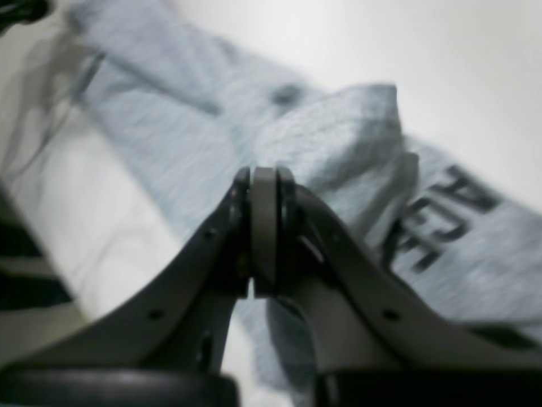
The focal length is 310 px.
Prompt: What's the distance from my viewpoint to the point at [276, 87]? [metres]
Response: 0.262 metres

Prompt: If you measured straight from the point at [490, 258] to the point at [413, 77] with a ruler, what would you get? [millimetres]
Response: 132 millimetres

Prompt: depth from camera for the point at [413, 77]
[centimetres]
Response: 22.2 centimetres

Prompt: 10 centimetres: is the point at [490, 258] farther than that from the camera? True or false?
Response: true

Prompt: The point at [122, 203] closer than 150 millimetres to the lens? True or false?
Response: false

